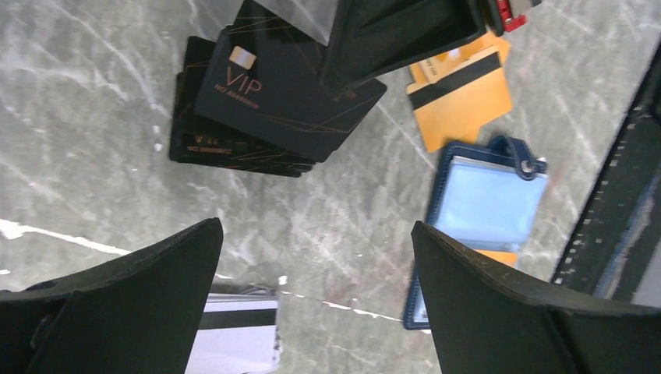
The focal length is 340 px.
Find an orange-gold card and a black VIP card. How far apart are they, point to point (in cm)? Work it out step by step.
Orange-gold card: at (457, 103), depth ≈ 25.7 cm
Black VIP card: at (263, 95), depth ≈ 18.4 cm
Gap in the image plane ≈ 13.6 cm
Depth gap = 25.7 - 18.4 = 7.3 cm
Total distance = √(gap in the image plane² + depth gap²) = √(13.6² + 7.3²) = 15.4 cm
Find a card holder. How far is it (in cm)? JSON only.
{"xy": [489, 183], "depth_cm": 26.5}
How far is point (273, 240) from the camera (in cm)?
23.6
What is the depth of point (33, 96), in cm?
18.0
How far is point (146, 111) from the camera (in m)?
0.198
